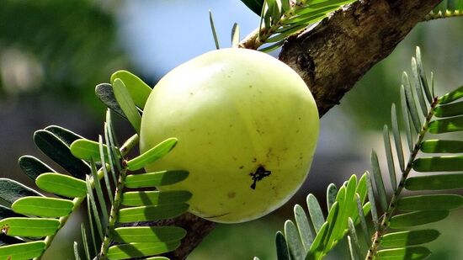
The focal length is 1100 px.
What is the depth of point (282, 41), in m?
0.228
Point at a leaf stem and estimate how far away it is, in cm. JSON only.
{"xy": [114, 214], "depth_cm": 19.2}
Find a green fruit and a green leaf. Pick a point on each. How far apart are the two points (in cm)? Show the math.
Green fruit: pixel (234, 131), depth ≈ 18.2 cm
Green leaf: pixel (141, 249), depth ≈ 19.7 cm
Offset in the image plane ≈ 2.7 cm
Depth offset = 19.7 − 18.2 = 1.5 cm
Straight-line distance = √(offset in the image plane² + depth offset²) = √(2.7² + 1.5²) = 3.1 cm
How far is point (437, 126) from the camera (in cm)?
20.8
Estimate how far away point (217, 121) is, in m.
0.182
